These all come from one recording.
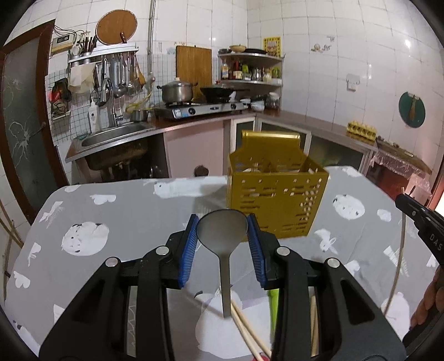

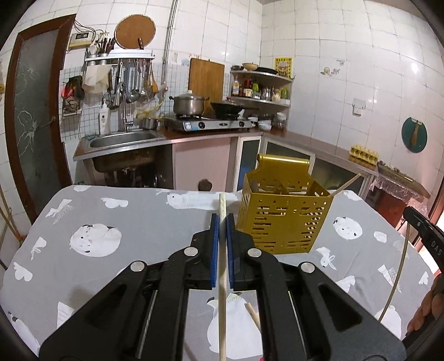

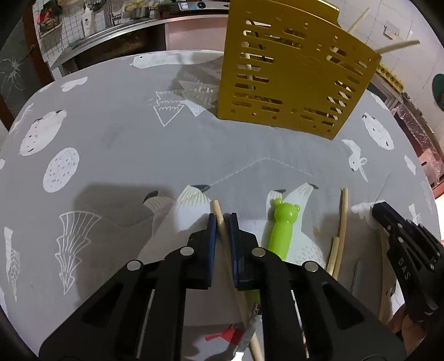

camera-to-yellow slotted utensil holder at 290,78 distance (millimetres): 127
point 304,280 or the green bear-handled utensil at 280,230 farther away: green bear-handled utensil at 280,230
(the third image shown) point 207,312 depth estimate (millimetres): 88
